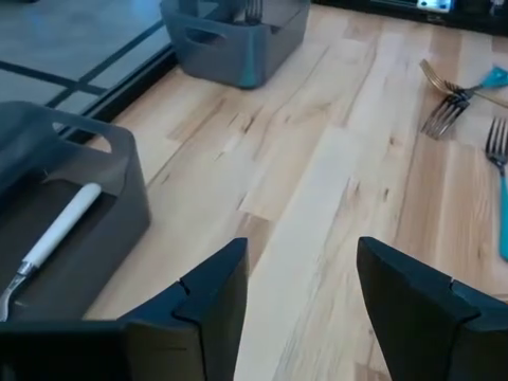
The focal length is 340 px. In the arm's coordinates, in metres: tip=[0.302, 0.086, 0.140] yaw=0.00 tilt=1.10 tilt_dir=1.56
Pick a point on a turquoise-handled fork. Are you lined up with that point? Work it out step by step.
Turquoise-handled fork: at (497, 142)
Spot straight below the gripper: below the picture
Error right in the picture ~ 0.237 m
Error up in the picture ~ 0.231 m
Picture right, in the arm's axes = (cos(yaw), sin(yaw)) = (cos(0.00), sin(0.00)) = (1.000, 0.000)
Picture up, in the arm's axes = (-sin(yaw), cos(yaw)) = (0.000, 1.000)
Move = error right * picture right + error up * picture up = 0.237 * (1.000, 0.000) + 0.231 * (0.000, 1.000) = (0.237, 0.231) m
Target = tip + move = (0.302, 0.086) + (0.237, 0.231) = (0.539, 0.317) m
Length of the move = sqrt(0.237**2 + 0.231**2) = 0.331 m
Lined up (within 0.02 m)? 0.331 >= 0.02, so no
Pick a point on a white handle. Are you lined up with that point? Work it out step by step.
White handle: at (84, 199)
Spot straight below the gripper: below the picture
Error right in the picture ~ -0.170 m
Error up in the picture ~ 0.136 m
Picture right, in the arm's axes = (cos(yaw), sin(yaw)) = (cos(0.00), sin(0.00)) = (1.000, 0.000)
Picture up, in the arm's axes = (-sin(yaw), cos(yaw)) = (0.000, 1.000)
Move = error right * picture right + error up * picture up = -0.170 * (1.000, 0.000) + 0.136 * (0.000, 1.000) = (-0.170, 0.136) m
Target = tip + move = (0.302, 0.086) + (-0.170, 0.136) = (0.132, 0.222) m
Length of the move = sqrt((-0.170)**2 + 0.136**2) = 0.218 m
Lined up (within 0.02 m)? 0.218 >= 0.02, so no
